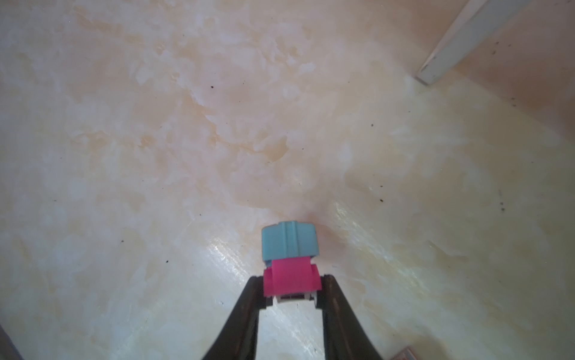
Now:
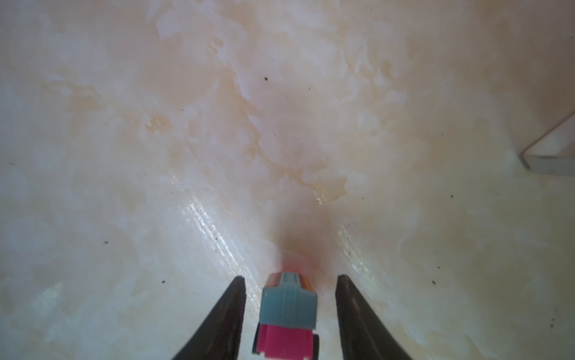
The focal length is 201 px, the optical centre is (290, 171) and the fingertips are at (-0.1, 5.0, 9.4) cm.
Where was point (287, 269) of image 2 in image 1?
[258, 223]
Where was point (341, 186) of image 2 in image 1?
[284, 145]
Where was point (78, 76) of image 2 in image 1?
[91, 127]
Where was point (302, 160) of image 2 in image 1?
[250, 134]
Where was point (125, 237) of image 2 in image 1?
[135, 233]
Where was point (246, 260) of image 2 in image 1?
[226, 225]
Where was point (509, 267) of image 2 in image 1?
[443, 168]
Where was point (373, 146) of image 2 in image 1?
[299, 107]
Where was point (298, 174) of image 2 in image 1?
[249, 146]
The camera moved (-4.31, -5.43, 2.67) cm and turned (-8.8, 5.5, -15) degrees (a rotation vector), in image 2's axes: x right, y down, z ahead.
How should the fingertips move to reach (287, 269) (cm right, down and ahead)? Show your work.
Same point in image 1: (258, 223)
Lens distortion: small
Corrected for the turn = (258, 223) rotated by (8.8, -5.5, 15) degrees = (231, 180)
Shift in y = 180 - 269 = -89 px
Pixels from centre = 180 - 171 = 9 px
Depth = (focal length * move down - pixels from centre * move ahead) / shift = (201 * (-5.43) - 9 * 2.67) / (-89) = (-1091.43 - 24.03) / (-89) = -1115.46 / (-89) = 12.5 cm
Right of the camera ≈ -0.2 cm
Down from the camera ≈ 5.7 cm
From the fingertips = (right, down, depth) - fingertips = (-0.2, 5.7, 12.5) - (-0.1, 5.0, 9.4) = (-0.1, 0.7, 3.1) cm
Between the fingers? no
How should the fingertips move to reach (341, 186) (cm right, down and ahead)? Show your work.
Same point in image 1: (284, 145)
Lens distortion: small
Corrected for the turn = (284, 145) rotated by (8.8, -5.5, 15) degrees = (276, 110)
Shift in y = 110 - 186 = -76 px
Pixels from centre = 110 - 171 = -61 px
Depth = (focal length * move down - pixels from centre * move ahead) / shift = (201 * (-5.43) - (-61) * 2.67) / (-76) = (-1091.43 - (-162.87)) / (-76) = -928.56 / (-76) = 12.2 cm
Right of the camera = (x - centre x) * depth / focal length = (341 - 290) * 12.2 / 201 = 3.1 cm
Down from the camera = (y - centre y) * depth / focal length = (186 - 171) * 12.2 / 201 = 0.9 cm
From the fingertips = (right, down, depth) - fingertips = (3.1, 0.9, 12.2) - (-0.1, 5.0, 9.4) = (3.2, -4.1, 2.8) cm
Between the fingers? no
